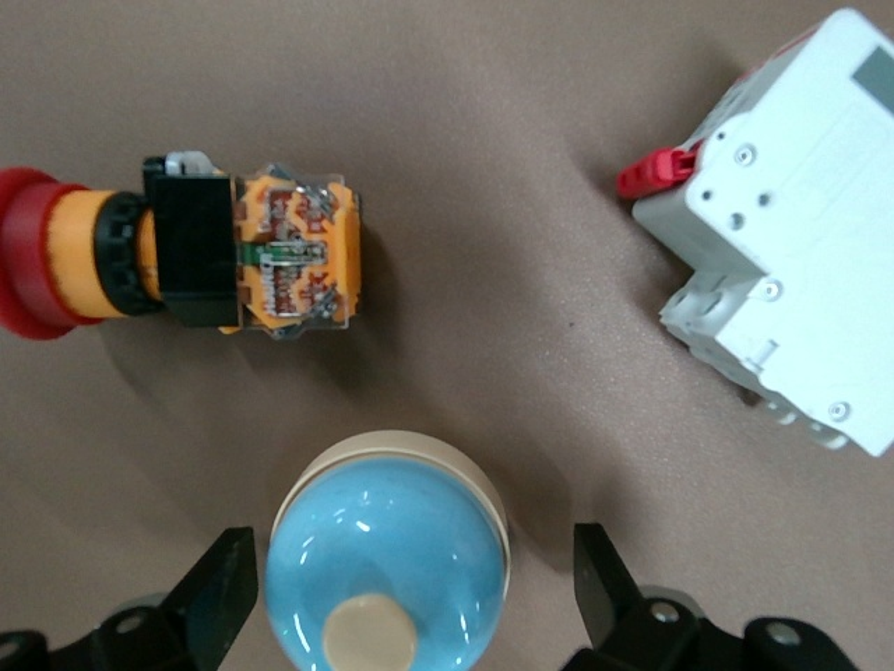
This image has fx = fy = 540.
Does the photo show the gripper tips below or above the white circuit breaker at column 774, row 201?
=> Below
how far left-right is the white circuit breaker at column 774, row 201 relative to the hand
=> Right: 2.8 inches
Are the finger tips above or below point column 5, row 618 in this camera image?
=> Above
